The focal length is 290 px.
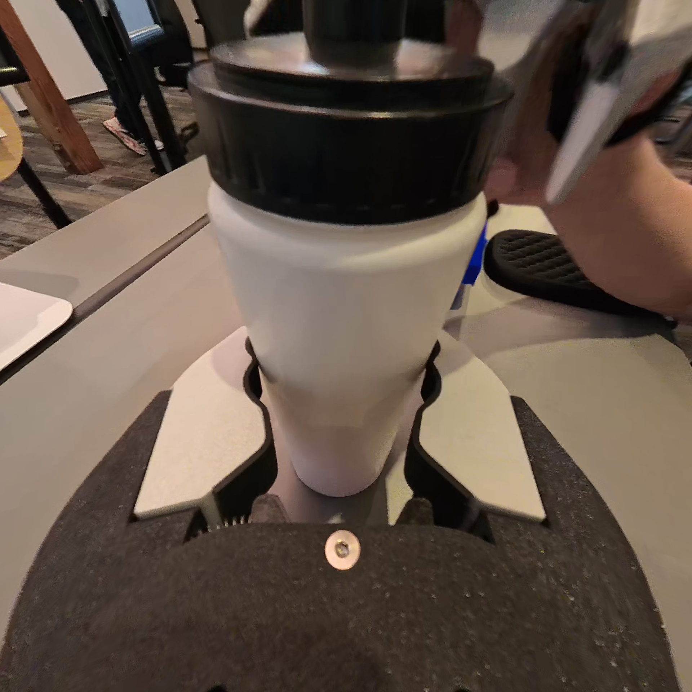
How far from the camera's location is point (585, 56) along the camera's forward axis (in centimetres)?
7.7

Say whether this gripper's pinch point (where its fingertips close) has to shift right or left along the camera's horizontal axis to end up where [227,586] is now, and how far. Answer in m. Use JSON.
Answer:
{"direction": "left", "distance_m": 0.017}

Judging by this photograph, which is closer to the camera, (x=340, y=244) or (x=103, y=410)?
(x=340, y=244)

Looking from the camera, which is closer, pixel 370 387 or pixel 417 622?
pixel 417 622

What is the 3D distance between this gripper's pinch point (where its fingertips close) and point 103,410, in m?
0.22

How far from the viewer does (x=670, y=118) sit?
140.69 inches

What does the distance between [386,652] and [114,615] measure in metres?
0.04

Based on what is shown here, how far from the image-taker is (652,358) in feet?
0.93

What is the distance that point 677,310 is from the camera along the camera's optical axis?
0.27 metres

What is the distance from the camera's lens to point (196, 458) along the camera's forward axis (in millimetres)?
68

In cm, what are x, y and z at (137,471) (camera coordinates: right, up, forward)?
(-4.7, -2.8, 6.5)

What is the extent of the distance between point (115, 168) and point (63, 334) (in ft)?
9.79

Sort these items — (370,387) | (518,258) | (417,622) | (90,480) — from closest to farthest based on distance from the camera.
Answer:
(417,622) → (90,480) → (370,387) → (518,258)

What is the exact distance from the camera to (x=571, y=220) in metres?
0.23

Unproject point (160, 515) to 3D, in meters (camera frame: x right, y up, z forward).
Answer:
(-0.037, -0.034, 0.058)

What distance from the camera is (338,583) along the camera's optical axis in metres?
0.04

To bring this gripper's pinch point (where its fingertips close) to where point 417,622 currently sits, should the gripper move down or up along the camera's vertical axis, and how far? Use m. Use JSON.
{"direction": "down", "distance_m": 0.048}

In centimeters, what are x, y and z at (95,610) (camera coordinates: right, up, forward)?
(-3.9, -4.1, 4.5)

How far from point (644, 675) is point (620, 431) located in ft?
0.86

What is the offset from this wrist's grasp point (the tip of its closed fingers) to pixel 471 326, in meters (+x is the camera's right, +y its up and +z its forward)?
(0.132, 0.013, 0.159)

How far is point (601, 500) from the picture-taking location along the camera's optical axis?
2.44 inches

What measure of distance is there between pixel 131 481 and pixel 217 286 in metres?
0.31

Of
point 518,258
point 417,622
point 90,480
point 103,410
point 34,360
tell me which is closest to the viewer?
point 417,622

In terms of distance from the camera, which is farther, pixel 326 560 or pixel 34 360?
pixel 34 360

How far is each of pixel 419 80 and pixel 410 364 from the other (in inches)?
2.61

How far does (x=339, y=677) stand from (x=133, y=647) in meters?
0.03

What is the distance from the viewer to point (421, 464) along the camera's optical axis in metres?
0.07
